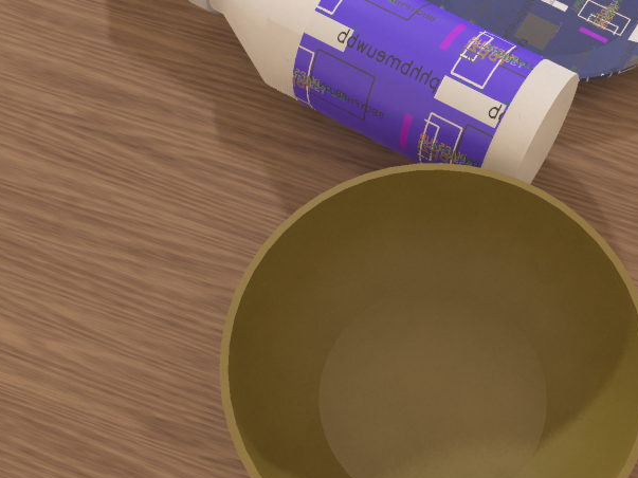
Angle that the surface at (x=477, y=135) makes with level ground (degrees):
47 deg
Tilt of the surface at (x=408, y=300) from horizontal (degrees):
0 deg
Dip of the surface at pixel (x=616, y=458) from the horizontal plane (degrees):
79 deg
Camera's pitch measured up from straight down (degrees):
26 deg
